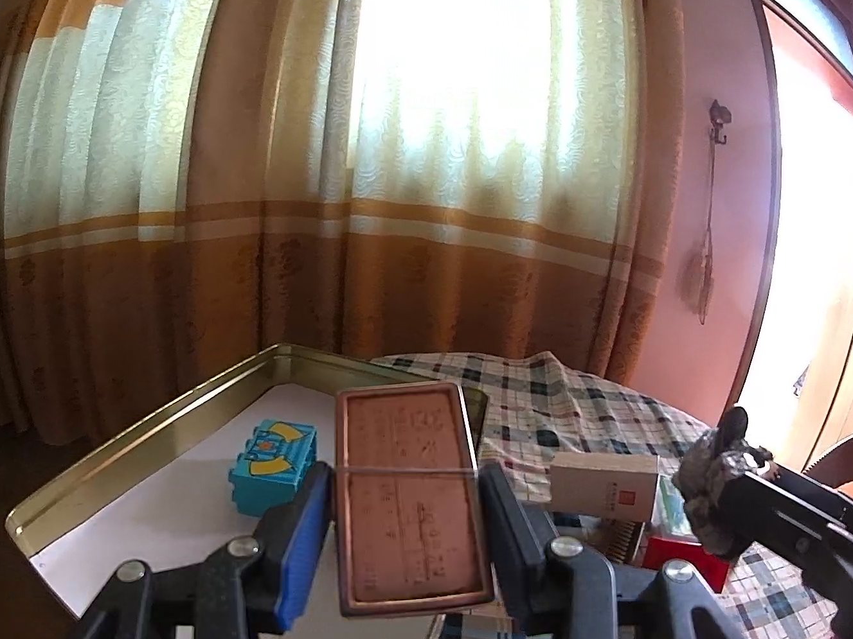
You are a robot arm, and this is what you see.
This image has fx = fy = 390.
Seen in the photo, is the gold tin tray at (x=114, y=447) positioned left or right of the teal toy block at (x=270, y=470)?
left

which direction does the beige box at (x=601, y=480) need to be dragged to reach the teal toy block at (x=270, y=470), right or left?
left

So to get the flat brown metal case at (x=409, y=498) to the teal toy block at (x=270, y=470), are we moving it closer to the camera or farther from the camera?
farther

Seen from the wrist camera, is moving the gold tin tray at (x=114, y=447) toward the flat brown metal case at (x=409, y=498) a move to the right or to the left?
right

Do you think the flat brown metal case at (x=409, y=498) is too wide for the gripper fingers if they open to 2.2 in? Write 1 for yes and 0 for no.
0

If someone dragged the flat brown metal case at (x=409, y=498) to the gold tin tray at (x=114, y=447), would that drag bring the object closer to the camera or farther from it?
farther

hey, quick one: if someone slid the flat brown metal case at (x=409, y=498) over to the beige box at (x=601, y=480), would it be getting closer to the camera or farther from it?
farther

